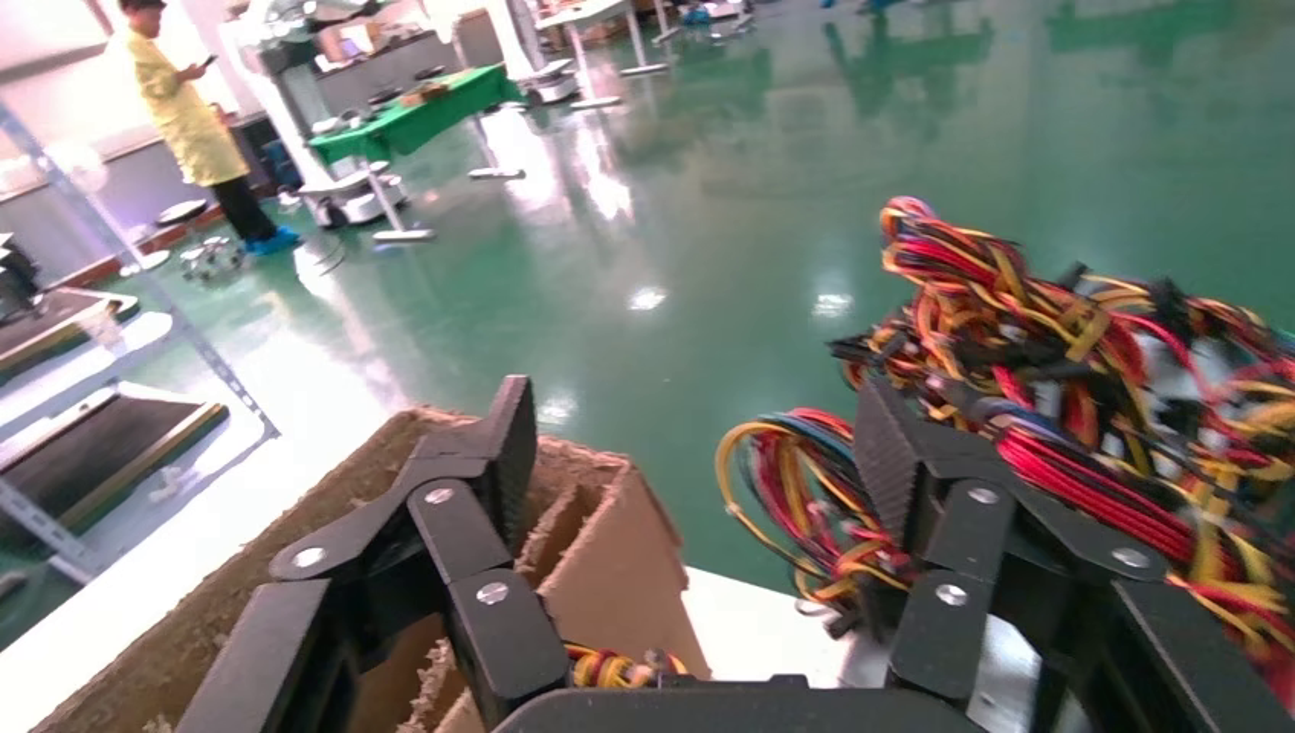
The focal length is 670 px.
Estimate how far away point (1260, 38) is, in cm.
345.2
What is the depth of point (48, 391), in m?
1.427
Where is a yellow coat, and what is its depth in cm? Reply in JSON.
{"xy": [191, 129], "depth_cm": 412.3}
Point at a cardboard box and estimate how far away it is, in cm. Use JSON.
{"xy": [600, 564], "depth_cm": 45.7}
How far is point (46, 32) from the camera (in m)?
5.374
